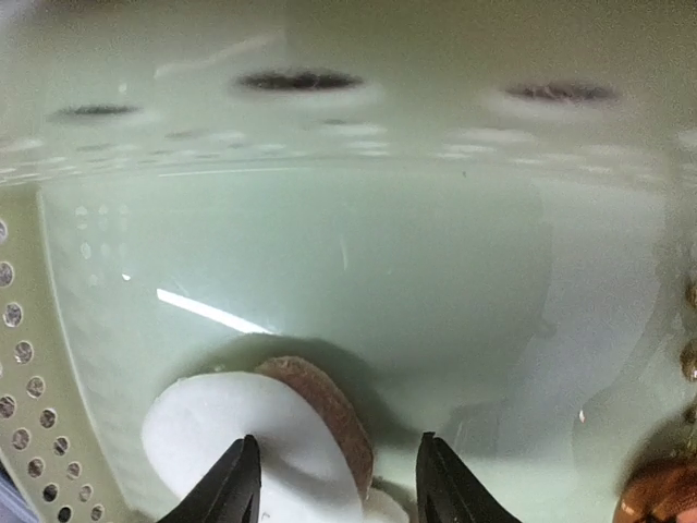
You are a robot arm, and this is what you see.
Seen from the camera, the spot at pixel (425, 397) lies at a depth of 9.8 centimetres.
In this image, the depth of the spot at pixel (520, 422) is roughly 9.6 centimetres.
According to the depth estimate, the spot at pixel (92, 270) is 10.6 centimetres from the camera.
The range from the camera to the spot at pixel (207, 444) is 9.5 centimetres.
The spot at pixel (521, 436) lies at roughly 9.7 centimetres from the camera.
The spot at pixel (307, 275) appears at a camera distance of 9.4 centimetres.
